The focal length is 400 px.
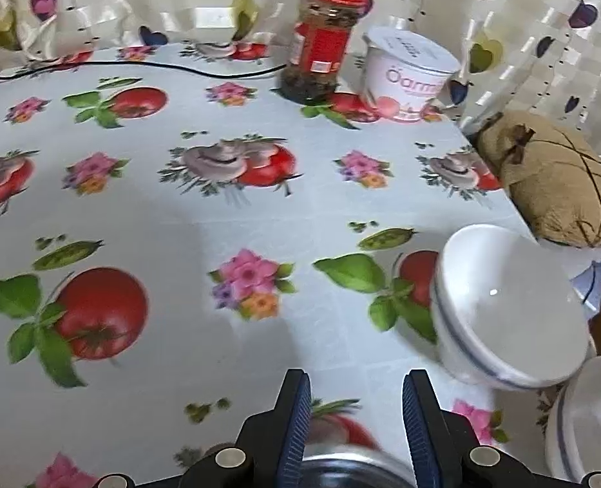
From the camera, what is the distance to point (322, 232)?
303 millimetres

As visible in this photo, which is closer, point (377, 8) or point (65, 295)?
point (65, 295)

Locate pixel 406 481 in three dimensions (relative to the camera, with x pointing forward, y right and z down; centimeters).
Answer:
(16.2, 4.9, 11.5)

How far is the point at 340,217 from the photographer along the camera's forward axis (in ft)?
1.043

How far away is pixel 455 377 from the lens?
9.40 inches

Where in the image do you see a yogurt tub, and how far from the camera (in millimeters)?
[408,75], 390 millimeters

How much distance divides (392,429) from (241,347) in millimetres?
103

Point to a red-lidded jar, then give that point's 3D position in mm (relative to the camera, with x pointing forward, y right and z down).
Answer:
(324, 43), at (368, 19, -205)

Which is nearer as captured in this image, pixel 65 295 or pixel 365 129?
pixel 65 295

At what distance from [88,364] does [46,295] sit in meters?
0.062

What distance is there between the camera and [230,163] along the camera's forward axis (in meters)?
0.339

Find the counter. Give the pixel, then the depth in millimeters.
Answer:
[150, 210], 288 millimeters

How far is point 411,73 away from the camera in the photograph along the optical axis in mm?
387

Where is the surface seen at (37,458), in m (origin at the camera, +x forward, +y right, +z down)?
(0.162, -0.154, 0.112)

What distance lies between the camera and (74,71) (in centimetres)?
41.7

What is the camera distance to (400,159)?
39.2cm

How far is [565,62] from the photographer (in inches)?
22.58

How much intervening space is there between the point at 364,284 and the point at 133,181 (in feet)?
0.665

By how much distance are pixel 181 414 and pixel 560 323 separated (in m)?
0.241

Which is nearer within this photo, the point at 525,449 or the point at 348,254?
the point at 525,449
